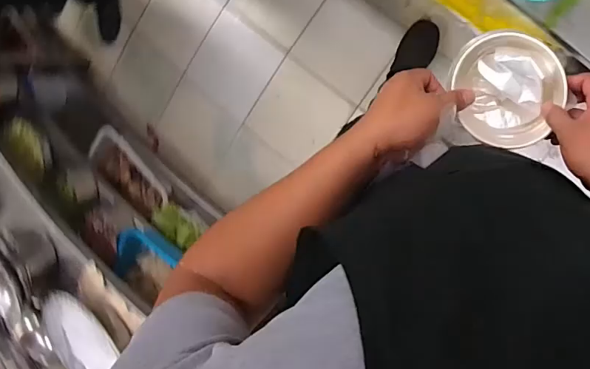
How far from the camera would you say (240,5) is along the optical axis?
5.135ft

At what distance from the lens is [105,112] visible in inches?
70.20

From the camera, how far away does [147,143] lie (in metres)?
1.775

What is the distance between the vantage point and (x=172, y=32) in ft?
5.286

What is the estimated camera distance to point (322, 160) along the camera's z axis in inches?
18.23

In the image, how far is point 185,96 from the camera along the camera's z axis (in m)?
1.668

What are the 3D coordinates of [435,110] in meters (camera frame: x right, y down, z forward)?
(0.141, -0.074, 0.438)

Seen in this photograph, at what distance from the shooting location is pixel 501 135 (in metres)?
0.506

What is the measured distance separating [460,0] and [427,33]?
333 millimetres

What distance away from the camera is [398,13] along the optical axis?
53.31 inches

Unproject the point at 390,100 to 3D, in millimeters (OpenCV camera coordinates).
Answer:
(99, -87, 458)

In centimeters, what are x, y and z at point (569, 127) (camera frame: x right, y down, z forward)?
(29.6, -5.6, 42.7)

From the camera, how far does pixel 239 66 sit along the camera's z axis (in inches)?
61.87
